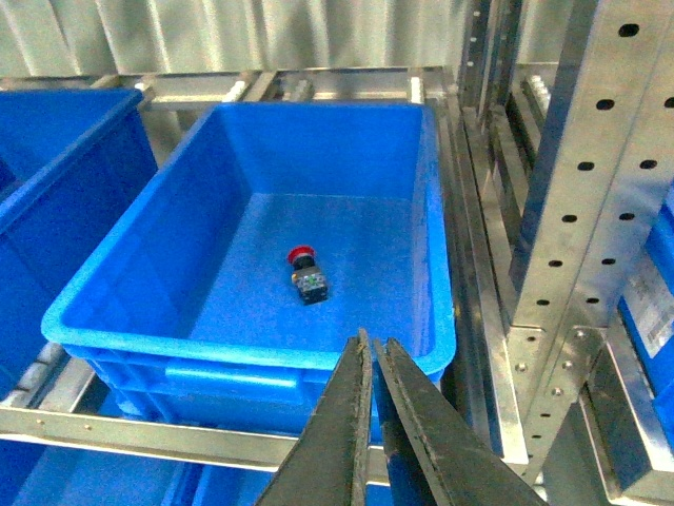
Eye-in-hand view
If you measured straight from the spot at [449, 119] to the spot at [634, 479] with a ruler, what would you get? Answer in a sentence.
=> Going straight from the spot at [449, 119] to the spot at [634, 479] covers 755 millimeters.
Give me the range from the camera to the spot at [622, 452]. Answer in a sentence.
=> From the viewpoint of this photo, the spot at [622, 452] is 408 millimeters away.
depth from camera for the spot at [536, 235]
Answer in a sentence.
=> Measured from the camera, the spot at [536, 235] is 359 millimeters away.
How far is the spot at [634, 479] from me, looking through this camera? Answer in a sentence.
=> From where the picture was taken, the spot at [634, 479] is about 387 millimeters away.
Work out how far the spot at [331, 322] is from the camera's viewpoint. Answer in a sentence.
=> The spot at [331, 322] is at a depth of 525 millimeters.
